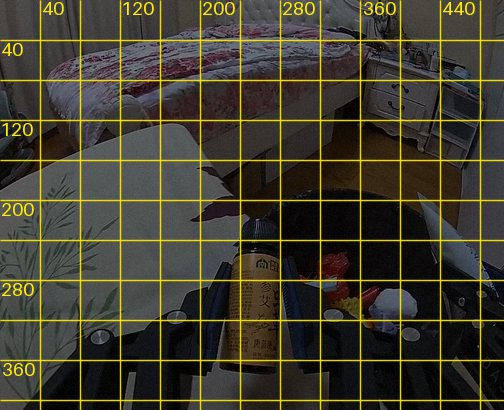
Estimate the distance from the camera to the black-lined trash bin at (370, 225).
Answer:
About 33.1 centimetres.
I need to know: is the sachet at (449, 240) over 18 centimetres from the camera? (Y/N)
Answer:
N.
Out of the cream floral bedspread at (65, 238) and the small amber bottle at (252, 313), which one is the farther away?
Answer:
The cream floral bedspread.
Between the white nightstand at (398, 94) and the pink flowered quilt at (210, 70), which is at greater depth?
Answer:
The white nightstand.
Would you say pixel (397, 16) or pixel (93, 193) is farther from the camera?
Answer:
Pixel (397, 16).
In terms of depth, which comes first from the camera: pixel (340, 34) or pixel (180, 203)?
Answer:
Pixel (180, 203).
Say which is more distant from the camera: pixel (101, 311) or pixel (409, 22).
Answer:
Pixel (409, 22).
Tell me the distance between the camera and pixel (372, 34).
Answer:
About 152.6 centimetres.
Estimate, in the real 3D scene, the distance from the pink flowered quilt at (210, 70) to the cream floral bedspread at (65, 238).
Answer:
About 68.3 centimetres.
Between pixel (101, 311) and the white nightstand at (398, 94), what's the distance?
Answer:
About 183.5 centimetres.
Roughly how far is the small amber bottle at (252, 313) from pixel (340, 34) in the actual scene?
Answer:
About 178.6 centimetres.
